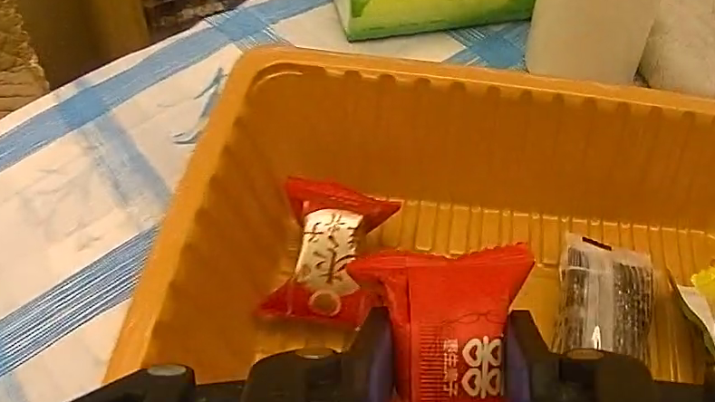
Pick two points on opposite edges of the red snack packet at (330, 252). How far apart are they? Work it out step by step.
Physical size ≈ 5.8 cm
Endpoints: (316, 320), (344, 187)
Size in pixels = √((344 − 316)² + (320 − 187)²) = 136 px
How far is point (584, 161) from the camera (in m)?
0.308
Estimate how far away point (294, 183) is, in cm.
28.7
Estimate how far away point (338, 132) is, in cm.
30.5
